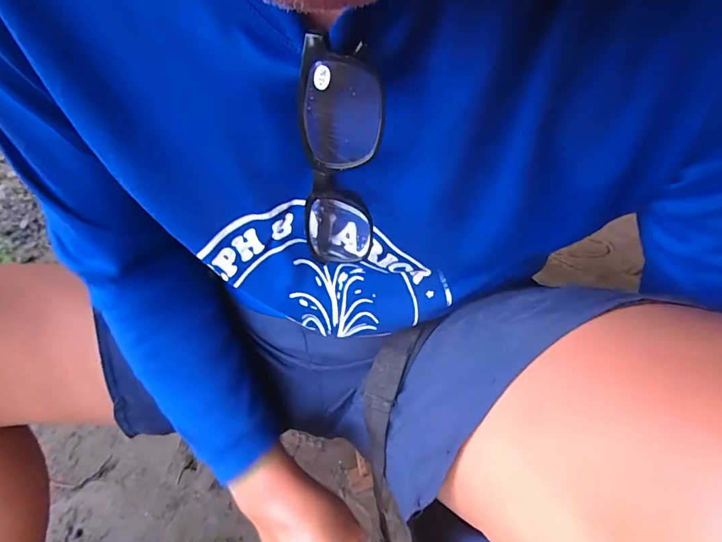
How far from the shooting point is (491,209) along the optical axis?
226 mm

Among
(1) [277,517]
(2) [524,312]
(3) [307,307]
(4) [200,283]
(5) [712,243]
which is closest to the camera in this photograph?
(5) [712,243]

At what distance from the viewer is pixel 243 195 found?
24.1 cm

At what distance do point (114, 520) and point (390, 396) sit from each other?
58.5 cm

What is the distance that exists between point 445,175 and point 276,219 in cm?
10.8

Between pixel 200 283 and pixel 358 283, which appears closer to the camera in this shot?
pixel 358 283

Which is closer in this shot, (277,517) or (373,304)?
(373,304)

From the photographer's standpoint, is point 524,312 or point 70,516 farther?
point 70,516

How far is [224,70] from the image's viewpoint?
7.74 inches

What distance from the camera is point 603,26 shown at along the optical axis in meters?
0.153

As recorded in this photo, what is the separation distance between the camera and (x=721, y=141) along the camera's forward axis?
16.2 centimetres

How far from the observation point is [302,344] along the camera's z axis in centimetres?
36.7

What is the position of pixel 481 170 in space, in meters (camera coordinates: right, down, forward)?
(0.059, -0.049, 0.206)

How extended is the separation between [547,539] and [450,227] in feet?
0.500

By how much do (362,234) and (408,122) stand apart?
84 millimetres

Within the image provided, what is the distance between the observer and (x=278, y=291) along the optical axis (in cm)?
27.8

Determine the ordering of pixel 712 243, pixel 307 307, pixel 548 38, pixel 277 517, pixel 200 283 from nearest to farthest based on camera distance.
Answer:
pixel 548 38 < pixel 712 243 < pixel 307 307 < pixel 277 517 < pixel 200 283

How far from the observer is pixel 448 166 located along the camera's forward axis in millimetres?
206

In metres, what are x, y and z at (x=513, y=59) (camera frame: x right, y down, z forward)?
(0.062, -0.085, 0.168)

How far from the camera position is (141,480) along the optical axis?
67.2 cm

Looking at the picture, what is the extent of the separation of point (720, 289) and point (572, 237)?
7.3 centimetres

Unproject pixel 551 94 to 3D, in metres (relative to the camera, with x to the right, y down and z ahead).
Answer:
(0.078, -0.072, 0.171)

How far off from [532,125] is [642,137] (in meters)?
0.044
